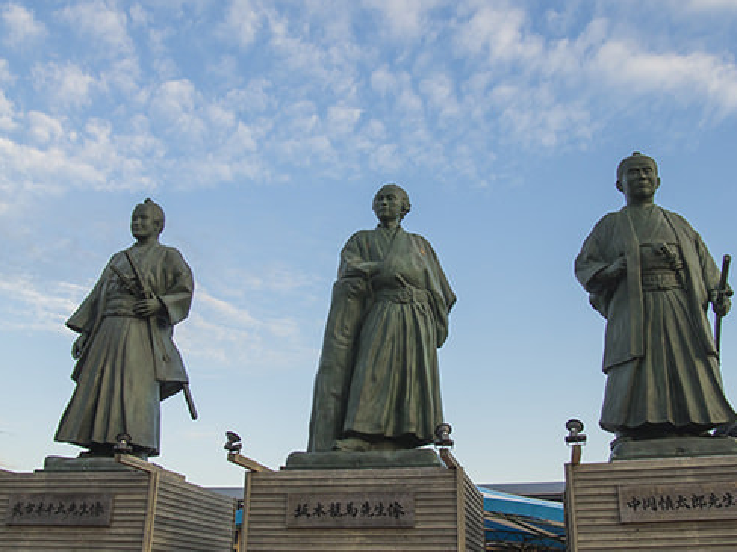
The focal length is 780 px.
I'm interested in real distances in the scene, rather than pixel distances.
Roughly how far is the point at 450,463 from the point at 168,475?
311 cm

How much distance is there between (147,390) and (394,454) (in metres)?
3.12

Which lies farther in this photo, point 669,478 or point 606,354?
point 606,354

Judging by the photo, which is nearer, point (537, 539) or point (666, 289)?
point (666, 289)

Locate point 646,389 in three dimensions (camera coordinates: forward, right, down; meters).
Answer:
(7.48, 2.69, 1.10)

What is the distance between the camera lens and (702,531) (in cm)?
659

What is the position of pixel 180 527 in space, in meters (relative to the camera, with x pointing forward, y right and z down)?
(8.34, -2.00, 2.68)

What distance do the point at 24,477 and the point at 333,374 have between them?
139 inches

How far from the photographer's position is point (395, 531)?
7144 millimetres

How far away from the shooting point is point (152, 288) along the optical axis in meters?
9.48

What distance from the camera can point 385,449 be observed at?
8.01m

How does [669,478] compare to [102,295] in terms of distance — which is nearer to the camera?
[669,478]

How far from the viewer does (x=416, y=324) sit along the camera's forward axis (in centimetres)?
843

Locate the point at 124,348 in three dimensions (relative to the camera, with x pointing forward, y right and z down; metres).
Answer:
(9.11, -2.84, 0.85)

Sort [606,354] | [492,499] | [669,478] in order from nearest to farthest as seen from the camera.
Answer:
[669,478] → [606,354] → [492,499]

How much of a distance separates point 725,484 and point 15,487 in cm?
713

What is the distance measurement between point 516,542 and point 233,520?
15.0 meters

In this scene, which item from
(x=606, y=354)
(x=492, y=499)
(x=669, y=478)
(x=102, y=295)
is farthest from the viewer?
(x=492, y=499)

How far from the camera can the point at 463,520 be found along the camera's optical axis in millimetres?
7088

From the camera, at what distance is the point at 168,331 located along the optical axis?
961 cm

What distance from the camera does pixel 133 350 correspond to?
914 centimetres

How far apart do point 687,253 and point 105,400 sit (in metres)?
6.57

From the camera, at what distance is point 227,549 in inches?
370
